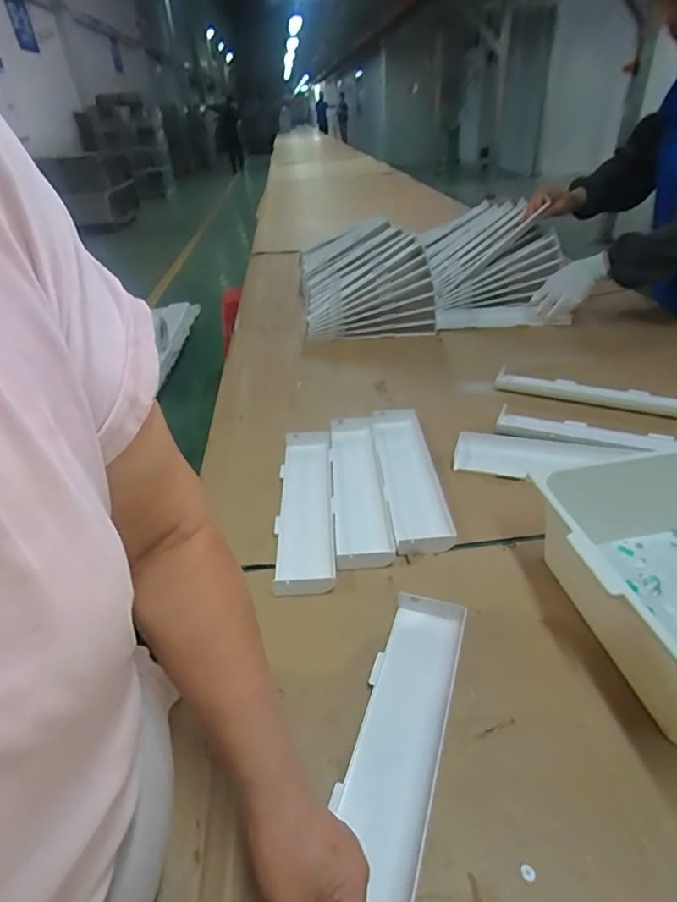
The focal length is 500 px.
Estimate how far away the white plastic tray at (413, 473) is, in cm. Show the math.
Endpoints: (397, 409), (429, 553)
Physical span ≈ 22.3 cm
Span in the image = √((429 − 397)² + (553 − 409)²) = 148 px
Depth = focal length × physical span ÷ span in the image = 500 × 22.3 ÷ 148 = 75.3 cm
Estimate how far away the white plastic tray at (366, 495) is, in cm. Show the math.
Endpoints: (353, 418), (367, 568)
Physical span ≈ 22.7 cm
Span in the image = √((367 − 353)² + (568 − 418)²) = 151 px
Depth = focal length × physical span ÷ span in the image = 500 × 22.7 ÷ 151 = 75.2 cm
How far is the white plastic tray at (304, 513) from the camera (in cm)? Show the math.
Endpoints: (304, 431), (304, 594)
Physical span ≈ 23.6 cm
Span in the image = 594 − 431 = 163 px
Depth = focal length × physical span ÷ span in the image = 500 × 23.6 ÷ 163 = 72.4 cm
